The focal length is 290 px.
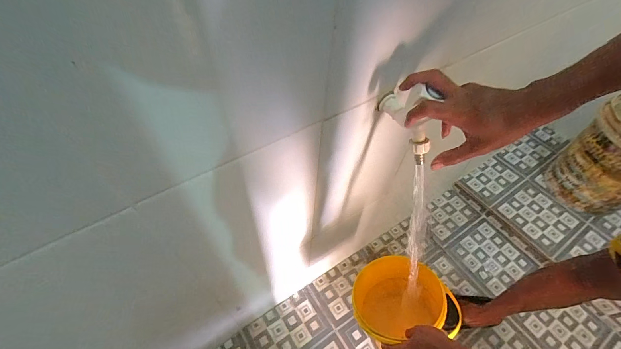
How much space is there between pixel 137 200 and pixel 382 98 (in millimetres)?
351

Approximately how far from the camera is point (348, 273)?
1020mm

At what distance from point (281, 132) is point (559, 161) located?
118.5 cm

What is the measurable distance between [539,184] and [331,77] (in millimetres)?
1205

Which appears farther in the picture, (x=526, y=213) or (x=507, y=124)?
(x=526, y=213)

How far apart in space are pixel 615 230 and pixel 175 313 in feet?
4.757

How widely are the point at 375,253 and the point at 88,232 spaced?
0.928 m

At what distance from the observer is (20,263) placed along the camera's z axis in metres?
0.277

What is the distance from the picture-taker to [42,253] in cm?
28.6

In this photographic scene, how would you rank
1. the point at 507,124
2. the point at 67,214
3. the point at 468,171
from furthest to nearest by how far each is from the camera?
the point at 468,171
the point at 507,124
the point at 67,214

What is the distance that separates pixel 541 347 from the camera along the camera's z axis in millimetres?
882

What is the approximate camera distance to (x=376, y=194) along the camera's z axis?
0.753m

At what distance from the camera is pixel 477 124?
340mm

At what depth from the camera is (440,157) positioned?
0.376m

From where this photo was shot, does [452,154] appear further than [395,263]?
No

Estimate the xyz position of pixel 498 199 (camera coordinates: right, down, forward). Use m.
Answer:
(0.743, 0.100, 1.148)

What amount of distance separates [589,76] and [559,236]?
3.263 ft

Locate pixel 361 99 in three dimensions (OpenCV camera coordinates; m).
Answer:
(0.073, -0.106, 0.414)

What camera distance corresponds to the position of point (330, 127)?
42.1 cm

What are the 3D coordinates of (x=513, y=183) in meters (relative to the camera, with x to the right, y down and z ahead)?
(0.810, 0.037, 1.160)

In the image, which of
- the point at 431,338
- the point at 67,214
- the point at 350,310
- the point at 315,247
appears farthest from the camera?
the point at 350,310

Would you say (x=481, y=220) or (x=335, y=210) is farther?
(x=481, y=220)

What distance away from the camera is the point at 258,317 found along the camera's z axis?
3.009 ft
